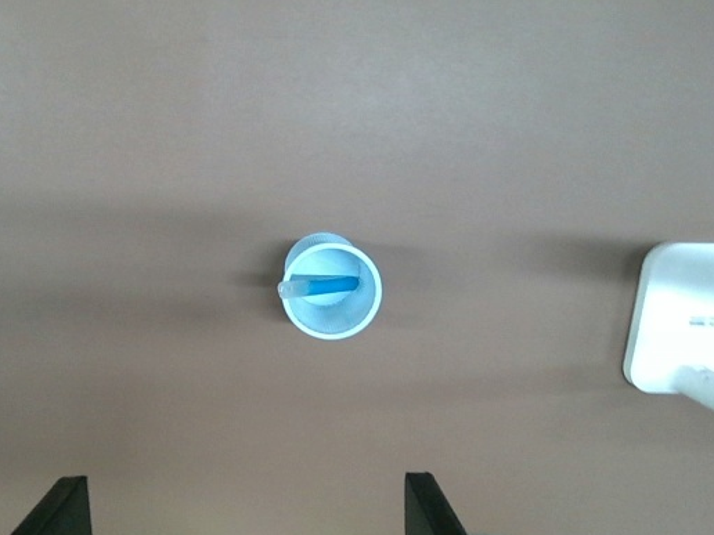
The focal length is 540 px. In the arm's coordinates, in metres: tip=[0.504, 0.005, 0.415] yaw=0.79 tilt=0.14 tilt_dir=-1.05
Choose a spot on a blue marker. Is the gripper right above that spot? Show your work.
Blue marker: pixel (320, 286)
Spot straight below the gripper: (282, 247)
Error right in the picture ≈ 0.039 m
Error up in the picture ≈ -0.039 m
Picture right, in the arm's axes = (cos(yaw), sin(yaw)) = (cos(0.79), sin(0.79)) = (0.704, 0.710)
Picture up, in the arm's axes = (-sin(yaw), cos(yaw)) = (-0.710, 0.704)
Move = error right × picture right + error up × picture up = 0.039 × (0.704, 0.710) + (-0.039) × (-0.710, 0.704) = (0.055, 0.000) m
Goal = tip + move = (0.504, 0.005) + (0.055, 0.000) = (0.559, 0.005) m
Distance to move = √(0.055² + 0.000²) = 0.055 m
Lined up (within 0.02 m)? 0.055 ≥ 0.02, so no
